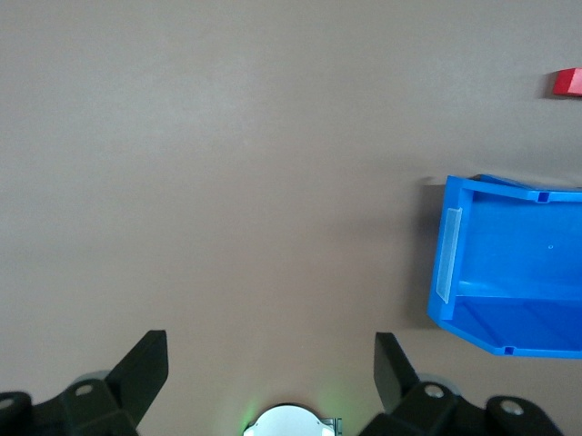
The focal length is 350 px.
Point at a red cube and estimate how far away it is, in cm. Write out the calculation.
Location: (568, 82)
Edges: (567, 69), (567, 94)
Span in the image = 94 - 69 = 25 px
Physical span ≈ 3.7 cm
Distance = focal length × physical span / span in the image = 350 × 3.7 / 25 = 51.8 cm
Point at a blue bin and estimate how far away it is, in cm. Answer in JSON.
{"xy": [506, 290], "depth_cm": 60.5}
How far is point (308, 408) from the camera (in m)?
0.68
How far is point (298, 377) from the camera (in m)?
0.67
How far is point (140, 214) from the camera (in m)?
0.60
